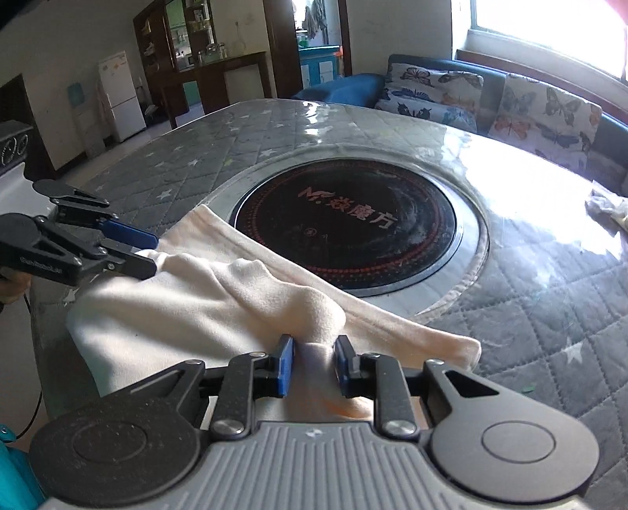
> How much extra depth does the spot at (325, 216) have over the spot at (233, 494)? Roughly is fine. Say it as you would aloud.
Twenty-five centimetres.
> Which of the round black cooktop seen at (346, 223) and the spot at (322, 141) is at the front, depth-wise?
The round black cooktop seen at (346, 223).
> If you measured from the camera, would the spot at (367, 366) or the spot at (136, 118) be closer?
The spot at (367, 366).
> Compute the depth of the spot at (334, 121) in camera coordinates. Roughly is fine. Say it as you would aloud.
Forty-nine centimetres.
